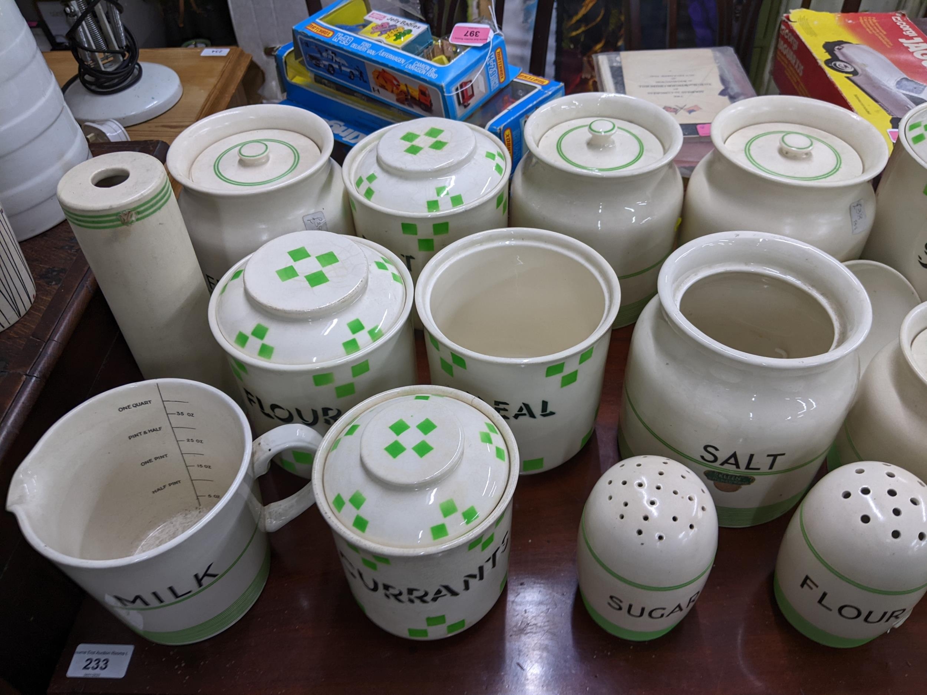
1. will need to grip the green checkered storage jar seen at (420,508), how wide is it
0.10 meters
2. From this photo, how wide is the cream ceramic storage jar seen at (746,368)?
0.14 meters
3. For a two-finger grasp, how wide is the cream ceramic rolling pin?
0.06 meters
